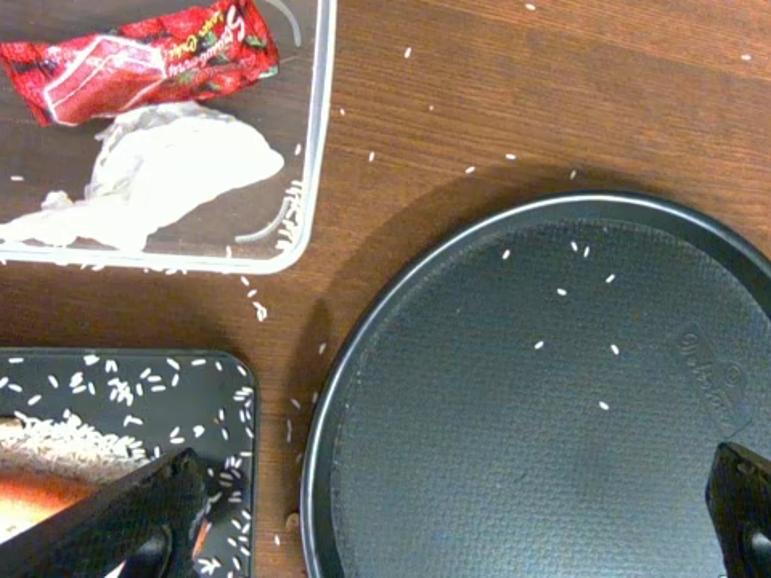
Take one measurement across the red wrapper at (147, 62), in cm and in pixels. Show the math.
True size: about 12.9 cm
Opposite edges: (17, 88), (271, 38)
Size in the image = sqrt((271 - 17)^2 + (88 - 38)^2) = 259 px
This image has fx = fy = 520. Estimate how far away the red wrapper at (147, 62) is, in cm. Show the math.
Distance from the camera = focal length * true size / size in the image = 520 * 12.9 / 259 = 25.9 cm
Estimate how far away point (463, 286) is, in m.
0.322
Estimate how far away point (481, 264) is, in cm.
32.4
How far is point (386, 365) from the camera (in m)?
0.313
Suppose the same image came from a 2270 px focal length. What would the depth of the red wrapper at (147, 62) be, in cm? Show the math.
Distance from the camera = focal length * true size / size in the image = 2270 * 12.9 / 259 = 113.1 cm
